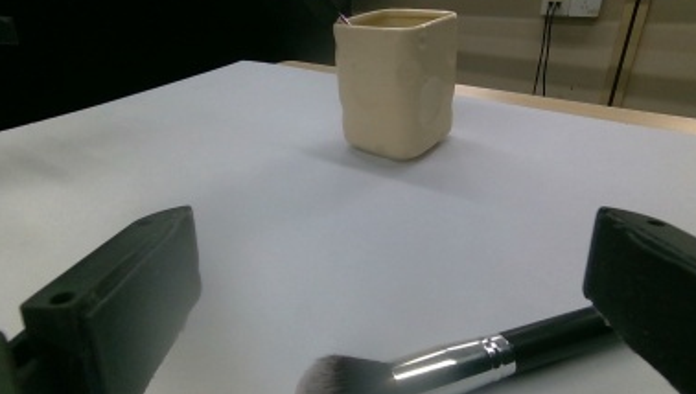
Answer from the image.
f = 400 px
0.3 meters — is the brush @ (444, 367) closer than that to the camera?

Yes

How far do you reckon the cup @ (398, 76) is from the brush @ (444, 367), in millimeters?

Around 208 millimeters, point to point.

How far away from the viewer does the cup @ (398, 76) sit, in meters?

The camera is 0.294 meters from the cup @ (398, 76).

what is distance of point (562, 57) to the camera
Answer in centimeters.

It's about 132.9 centimeters away.

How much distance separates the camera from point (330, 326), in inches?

Approximately 7.9 inches.

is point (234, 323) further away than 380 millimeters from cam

No

